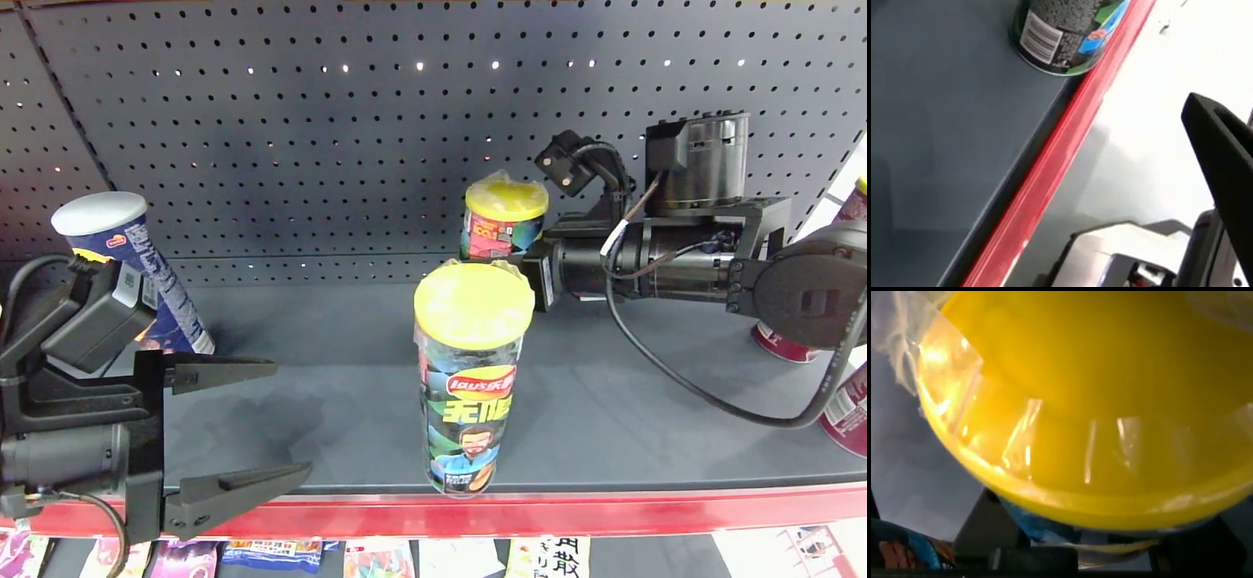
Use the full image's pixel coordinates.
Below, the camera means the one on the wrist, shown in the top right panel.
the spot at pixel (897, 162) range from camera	21.9 cm
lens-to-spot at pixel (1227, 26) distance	162.4 cm
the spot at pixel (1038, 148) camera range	25.1 cm
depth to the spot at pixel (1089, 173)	125.7 cm
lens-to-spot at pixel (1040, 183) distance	25.1 cm
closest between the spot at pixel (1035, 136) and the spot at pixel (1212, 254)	the spot at pixel (1035, 136)
